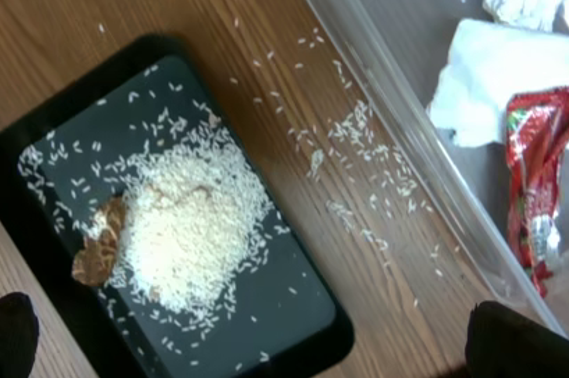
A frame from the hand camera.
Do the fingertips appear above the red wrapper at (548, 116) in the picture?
no
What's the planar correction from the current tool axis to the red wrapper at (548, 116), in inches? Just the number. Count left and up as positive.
(-7.7, -1.3)
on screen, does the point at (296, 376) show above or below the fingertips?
below
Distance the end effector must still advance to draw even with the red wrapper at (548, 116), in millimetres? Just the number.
210
